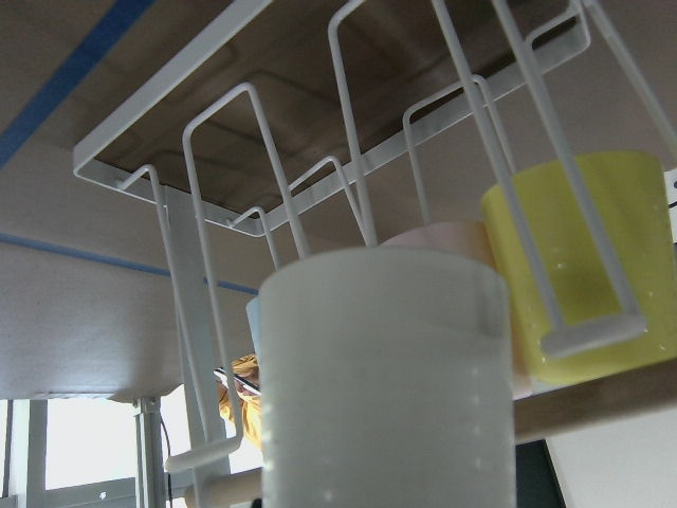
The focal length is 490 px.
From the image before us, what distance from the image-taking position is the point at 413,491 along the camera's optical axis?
0.102m

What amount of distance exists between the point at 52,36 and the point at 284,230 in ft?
0.671

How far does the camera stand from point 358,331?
0.108 m

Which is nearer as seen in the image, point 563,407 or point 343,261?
point 343,261

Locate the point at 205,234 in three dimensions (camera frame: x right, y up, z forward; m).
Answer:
(-0.059, 0.008, 0.214)

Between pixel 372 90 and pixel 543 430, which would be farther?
pixel 372 90

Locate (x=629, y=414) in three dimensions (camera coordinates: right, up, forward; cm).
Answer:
(8.3, -4.6, 13.9)

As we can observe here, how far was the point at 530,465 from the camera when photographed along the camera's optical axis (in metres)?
0.518

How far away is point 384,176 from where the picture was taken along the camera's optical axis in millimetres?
329

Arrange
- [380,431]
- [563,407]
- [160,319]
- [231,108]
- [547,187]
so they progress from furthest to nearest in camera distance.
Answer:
[160,319]
[231,108]
[547,187]
[563,407]
[380,431]

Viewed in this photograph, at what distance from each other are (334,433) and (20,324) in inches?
16.48

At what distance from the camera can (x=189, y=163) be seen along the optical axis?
0.224 meters

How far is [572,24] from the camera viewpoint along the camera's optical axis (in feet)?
0.784

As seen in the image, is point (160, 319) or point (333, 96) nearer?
point (333, 96)

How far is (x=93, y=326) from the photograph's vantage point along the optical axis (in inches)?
18.22

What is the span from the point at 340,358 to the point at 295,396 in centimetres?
1.6

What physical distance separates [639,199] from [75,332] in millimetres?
473

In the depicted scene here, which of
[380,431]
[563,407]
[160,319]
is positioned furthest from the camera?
[160,319]

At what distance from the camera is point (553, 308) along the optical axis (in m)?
0.123

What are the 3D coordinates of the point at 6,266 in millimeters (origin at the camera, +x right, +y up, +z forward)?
(-226, -9, 331)

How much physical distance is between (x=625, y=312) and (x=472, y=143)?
8.69 inches

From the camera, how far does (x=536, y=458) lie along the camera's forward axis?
0.515 metres

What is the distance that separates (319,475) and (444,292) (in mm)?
49
